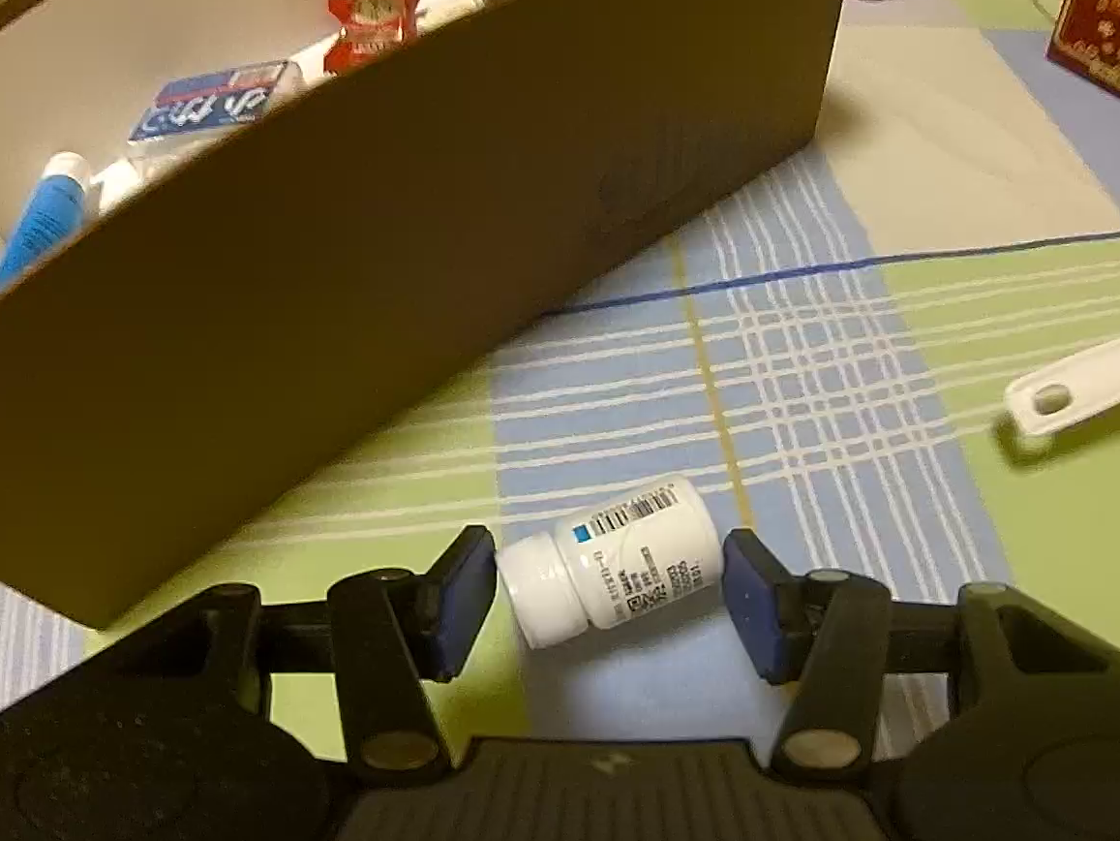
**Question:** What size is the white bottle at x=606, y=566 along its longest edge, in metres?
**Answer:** 0.044 m

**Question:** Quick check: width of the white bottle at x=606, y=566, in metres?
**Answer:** 0.024 m

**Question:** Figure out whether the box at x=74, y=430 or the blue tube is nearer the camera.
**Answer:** The box

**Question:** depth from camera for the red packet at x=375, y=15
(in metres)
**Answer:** 0.320 m

